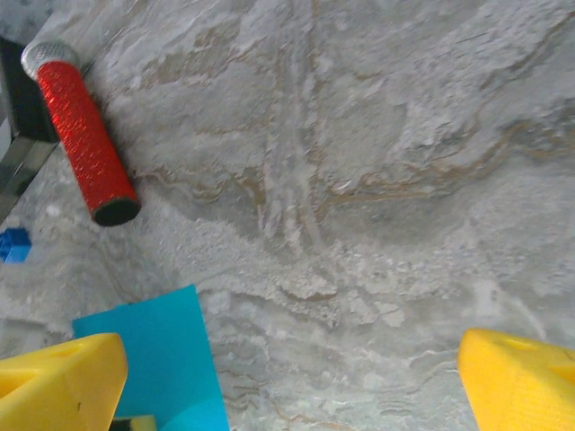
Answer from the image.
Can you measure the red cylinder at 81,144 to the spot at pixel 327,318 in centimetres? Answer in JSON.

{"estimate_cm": 26.0}

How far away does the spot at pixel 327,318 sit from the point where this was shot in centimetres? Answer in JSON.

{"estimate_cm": 20.7}

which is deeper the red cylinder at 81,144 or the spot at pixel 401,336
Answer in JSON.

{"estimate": "red cylinder at 81,144"}

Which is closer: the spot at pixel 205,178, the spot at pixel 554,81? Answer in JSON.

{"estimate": "spot at pixel 554,81"}

